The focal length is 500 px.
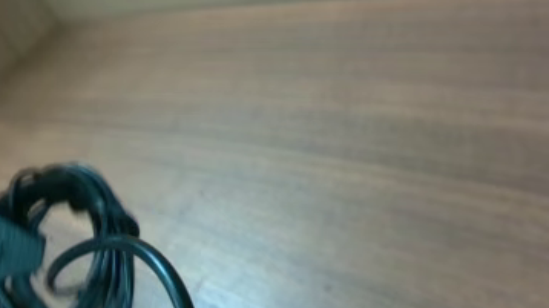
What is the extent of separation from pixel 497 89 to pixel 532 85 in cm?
2.2

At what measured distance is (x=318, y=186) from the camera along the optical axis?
0.400m

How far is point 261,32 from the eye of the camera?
0.610 meters

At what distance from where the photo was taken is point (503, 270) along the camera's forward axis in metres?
0.304

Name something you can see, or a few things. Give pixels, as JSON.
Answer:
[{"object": "coil", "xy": [42, 278]}]

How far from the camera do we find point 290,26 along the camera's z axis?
591mm

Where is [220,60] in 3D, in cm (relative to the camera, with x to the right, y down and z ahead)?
(-6.7, -11.2, 59.9)

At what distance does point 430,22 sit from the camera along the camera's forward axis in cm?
49.8

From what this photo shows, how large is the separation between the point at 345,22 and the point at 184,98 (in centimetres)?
19.4

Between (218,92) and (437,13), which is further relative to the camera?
(218,92)

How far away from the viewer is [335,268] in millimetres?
340

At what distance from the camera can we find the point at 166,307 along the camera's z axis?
36.3 centimetres

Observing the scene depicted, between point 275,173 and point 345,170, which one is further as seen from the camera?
point 275,173

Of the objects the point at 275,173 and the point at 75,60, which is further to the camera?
the point at 75,60

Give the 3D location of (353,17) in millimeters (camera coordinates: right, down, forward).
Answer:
(82, -146, 557)

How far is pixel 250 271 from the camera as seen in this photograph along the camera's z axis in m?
0.362

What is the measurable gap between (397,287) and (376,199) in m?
0.073

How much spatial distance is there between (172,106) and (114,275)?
0.403m
